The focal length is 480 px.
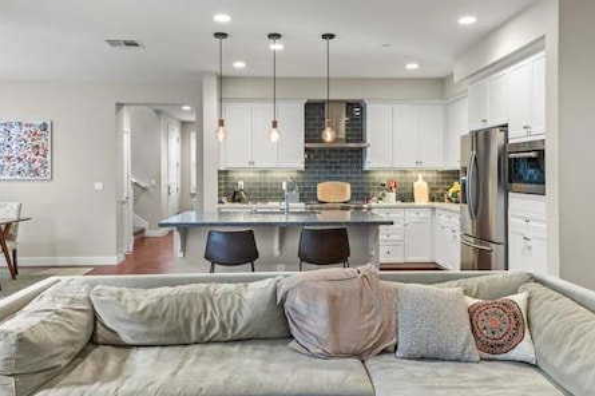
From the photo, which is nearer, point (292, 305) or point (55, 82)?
point (292, 305)

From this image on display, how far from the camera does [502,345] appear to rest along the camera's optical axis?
2306 millimetres

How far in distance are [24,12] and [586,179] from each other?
4765mm

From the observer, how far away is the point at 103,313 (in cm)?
246

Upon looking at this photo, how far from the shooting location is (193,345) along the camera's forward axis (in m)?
2.45

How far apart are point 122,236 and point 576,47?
6628mm

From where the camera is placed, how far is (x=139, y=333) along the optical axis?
7.97ft

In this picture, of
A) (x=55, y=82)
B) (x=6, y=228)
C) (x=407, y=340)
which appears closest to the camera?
(x=407, y=340)

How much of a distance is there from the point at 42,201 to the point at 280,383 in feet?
20.8

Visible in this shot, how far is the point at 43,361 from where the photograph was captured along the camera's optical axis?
2.01 m

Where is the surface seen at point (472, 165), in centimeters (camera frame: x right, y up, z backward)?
(193, 36, -531)

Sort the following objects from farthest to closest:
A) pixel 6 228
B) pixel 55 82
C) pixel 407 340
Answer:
pixel 55 82, pixel 6 228, pixel 407 340

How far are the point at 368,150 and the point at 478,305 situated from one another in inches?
192

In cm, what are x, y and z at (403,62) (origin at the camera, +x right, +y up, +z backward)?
(133, 171, -601)

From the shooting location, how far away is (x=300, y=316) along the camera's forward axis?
95.7 inches

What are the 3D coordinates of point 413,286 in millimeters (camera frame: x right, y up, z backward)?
(600, -456, -2518)

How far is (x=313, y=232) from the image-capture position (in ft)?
12.9

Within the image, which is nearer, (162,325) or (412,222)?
(162,325)

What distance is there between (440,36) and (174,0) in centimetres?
266

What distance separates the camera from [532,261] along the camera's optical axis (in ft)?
13.7

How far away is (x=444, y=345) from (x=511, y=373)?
297 millimetres

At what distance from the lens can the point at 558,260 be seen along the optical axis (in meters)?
3.69

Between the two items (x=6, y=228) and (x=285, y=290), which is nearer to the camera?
(x=285, y=290)
